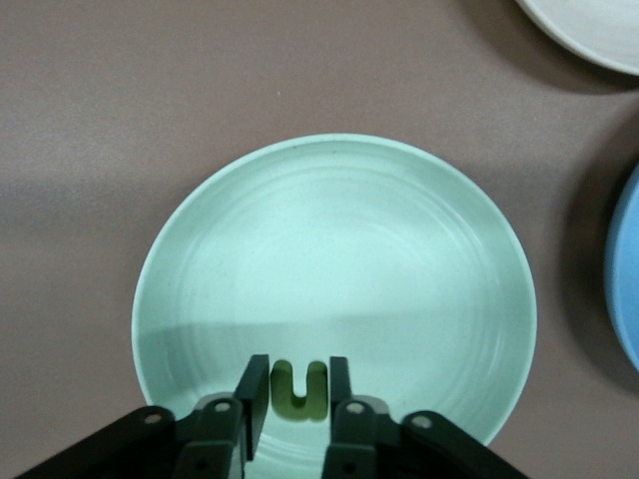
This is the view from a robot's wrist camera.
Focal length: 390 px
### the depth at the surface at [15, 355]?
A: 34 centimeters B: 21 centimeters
B

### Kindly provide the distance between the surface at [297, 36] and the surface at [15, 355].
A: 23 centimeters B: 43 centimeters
A

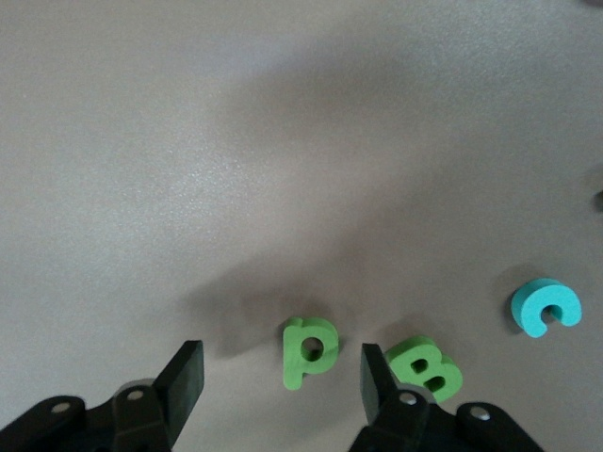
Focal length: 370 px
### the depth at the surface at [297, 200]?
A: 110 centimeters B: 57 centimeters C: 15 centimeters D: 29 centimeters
C

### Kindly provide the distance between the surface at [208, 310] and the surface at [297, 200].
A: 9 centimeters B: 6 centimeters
B

